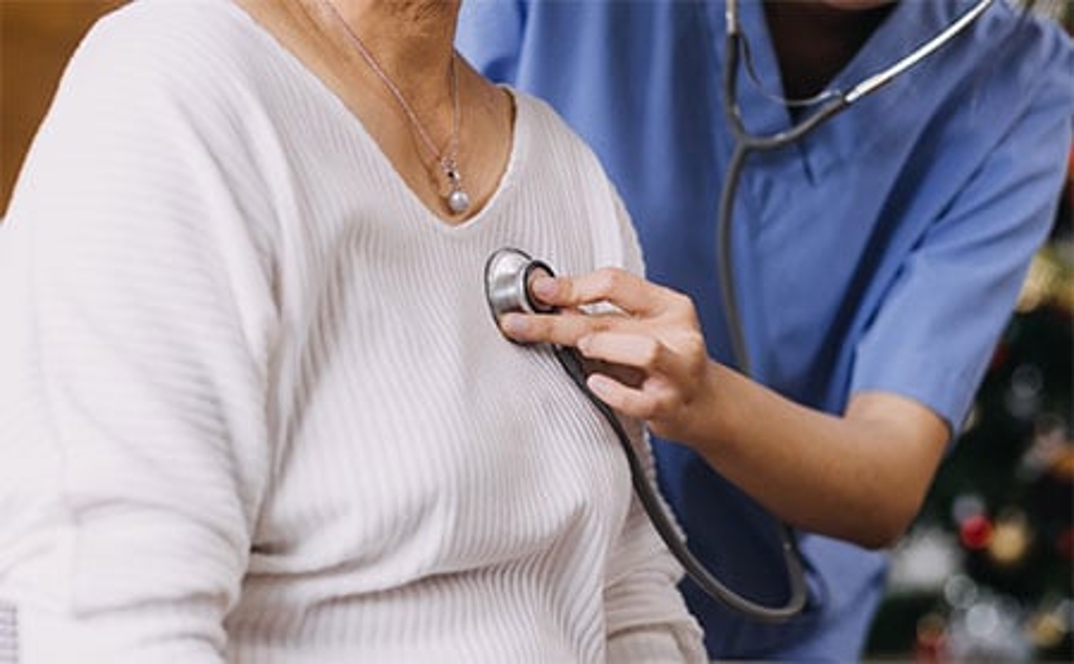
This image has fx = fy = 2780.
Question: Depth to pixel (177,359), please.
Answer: Estimated at 1.46 m.

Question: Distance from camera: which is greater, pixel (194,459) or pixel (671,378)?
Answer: The farther one is pixel (671,378).

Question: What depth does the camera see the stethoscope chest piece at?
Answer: 1.67 m or so.

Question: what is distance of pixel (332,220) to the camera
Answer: Around 1.56 m.

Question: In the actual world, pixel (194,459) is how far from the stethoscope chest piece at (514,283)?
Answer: Just about 0.29 m.

